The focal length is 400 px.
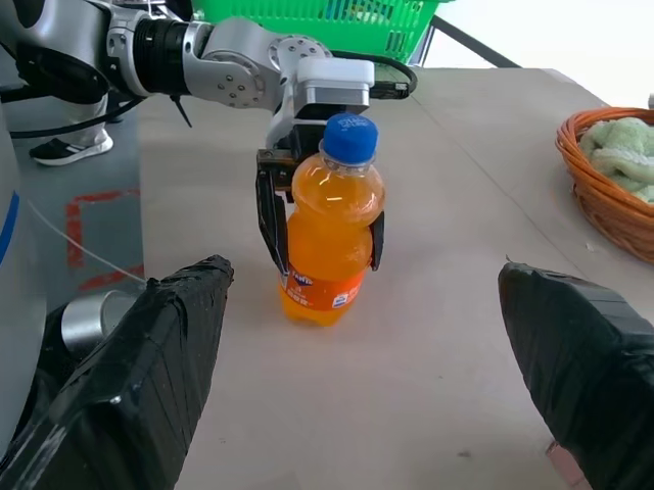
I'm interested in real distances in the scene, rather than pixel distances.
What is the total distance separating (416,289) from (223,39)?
0.248 meters

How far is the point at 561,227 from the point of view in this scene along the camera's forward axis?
42.8cm

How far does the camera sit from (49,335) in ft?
1.207

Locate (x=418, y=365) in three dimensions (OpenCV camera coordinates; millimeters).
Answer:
(70, 88, 290)

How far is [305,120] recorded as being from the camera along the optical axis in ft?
0.880

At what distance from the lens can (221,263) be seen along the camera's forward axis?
0.328 feet

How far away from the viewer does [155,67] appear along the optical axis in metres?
0.308

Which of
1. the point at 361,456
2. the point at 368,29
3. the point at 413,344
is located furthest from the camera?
the point at 368,29

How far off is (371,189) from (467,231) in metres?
0.214

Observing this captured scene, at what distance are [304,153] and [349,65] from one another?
62 mm

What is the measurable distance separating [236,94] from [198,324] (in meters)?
0.279

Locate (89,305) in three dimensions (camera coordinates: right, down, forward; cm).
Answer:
(-22.5, 6.0, 38.7)

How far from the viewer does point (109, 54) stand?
301 mm

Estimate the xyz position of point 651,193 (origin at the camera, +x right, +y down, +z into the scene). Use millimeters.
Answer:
(355, -55, 429)

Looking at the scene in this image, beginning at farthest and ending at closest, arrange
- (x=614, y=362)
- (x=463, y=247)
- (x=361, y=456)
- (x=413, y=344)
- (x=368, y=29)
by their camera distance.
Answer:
1. (x=368, y=29)
2. (x=463, y=247)
3. (x=413, y=344)
4. (x=361, y=456)
5. (x=614, y=362)

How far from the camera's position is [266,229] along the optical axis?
260 millimetres

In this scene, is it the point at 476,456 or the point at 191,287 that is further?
the point at 476,456

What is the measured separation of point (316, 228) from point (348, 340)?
4.23 inches

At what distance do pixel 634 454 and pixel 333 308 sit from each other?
212 millimetres

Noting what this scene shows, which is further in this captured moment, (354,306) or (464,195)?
(464,195)

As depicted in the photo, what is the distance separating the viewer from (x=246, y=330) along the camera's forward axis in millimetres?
289

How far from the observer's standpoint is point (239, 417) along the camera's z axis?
0.815 feet

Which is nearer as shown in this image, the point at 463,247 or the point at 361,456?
the point at 361,456
